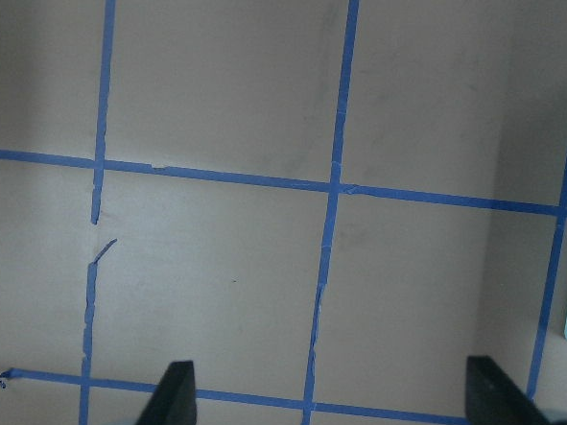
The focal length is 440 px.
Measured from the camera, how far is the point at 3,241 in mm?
485

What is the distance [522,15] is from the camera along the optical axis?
0.426m

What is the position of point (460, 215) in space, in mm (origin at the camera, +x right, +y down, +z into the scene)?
(183, 3, 454)

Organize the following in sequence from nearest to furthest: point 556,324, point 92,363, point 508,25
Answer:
point 508,25 → point 556,324 → point 92,363

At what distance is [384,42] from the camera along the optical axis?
436 millimetres

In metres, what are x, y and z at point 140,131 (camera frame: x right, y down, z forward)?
(-0.147, -0.083, 0.461)

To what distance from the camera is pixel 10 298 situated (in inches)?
19.38

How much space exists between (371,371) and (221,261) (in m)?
0.201

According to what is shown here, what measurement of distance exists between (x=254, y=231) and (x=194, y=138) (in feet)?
0.376

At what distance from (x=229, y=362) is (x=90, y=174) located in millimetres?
249

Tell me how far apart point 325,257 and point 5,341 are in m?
0.365

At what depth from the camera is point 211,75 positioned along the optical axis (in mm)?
450

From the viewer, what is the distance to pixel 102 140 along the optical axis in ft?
1.525

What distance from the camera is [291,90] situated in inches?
17.61

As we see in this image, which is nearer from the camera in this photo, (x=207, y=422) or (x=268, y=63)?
(x=268, y=63)

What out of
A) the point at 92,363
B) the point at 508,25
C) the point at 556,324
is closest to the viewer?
the point at 508,25

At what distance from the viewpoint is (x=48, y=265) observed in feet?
1.591

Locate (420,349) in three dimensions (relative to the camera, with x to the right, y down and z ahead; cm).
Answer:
(14.7, 14.7, 47.4)

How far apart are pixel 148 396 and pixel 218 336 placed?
0.106 meters

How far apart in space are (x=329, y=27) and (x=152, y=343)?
382mm

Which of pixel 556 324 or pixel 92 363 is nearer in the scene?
pixel 556 324

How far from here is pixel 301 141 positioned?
453 mm

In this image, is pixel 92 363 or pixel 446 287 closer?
pixel 446 287
